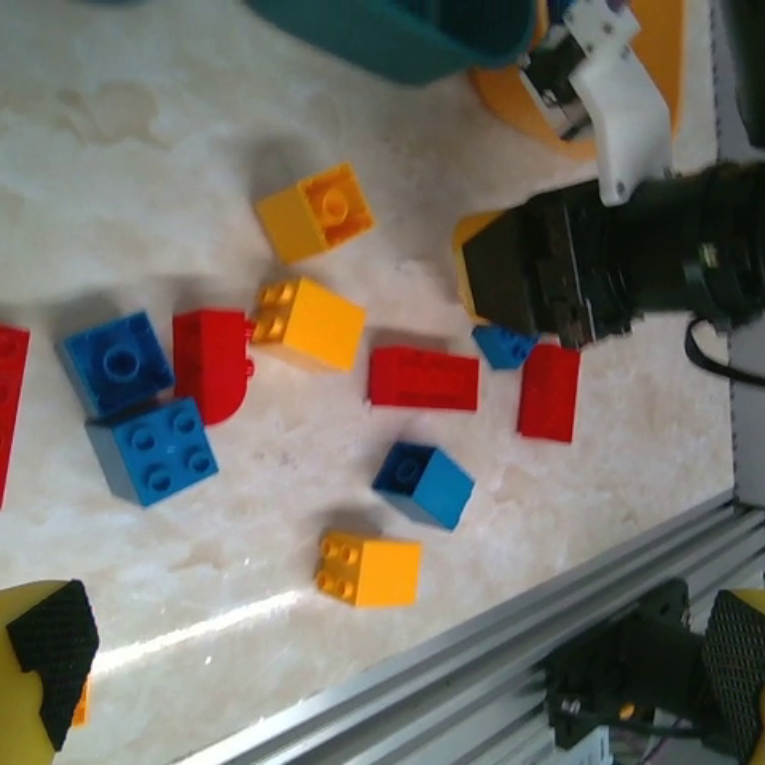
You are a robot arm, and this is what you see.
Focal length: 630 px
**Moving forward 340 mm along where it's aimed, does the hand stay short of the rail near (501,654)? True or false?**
False

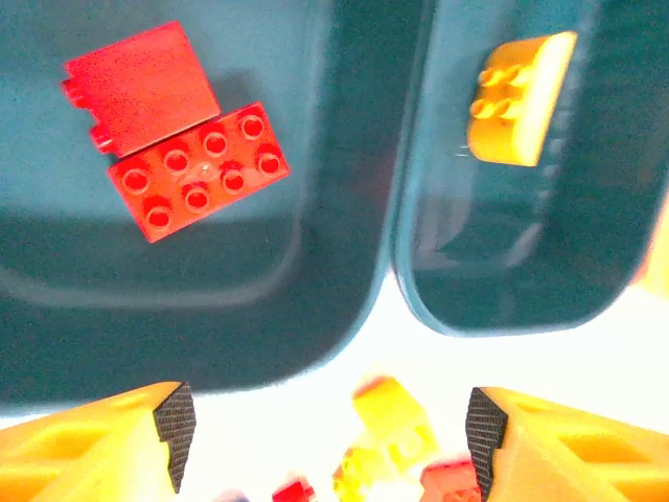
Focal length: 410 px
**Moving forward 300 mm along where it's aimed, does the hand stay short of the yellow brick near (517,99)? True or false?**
False

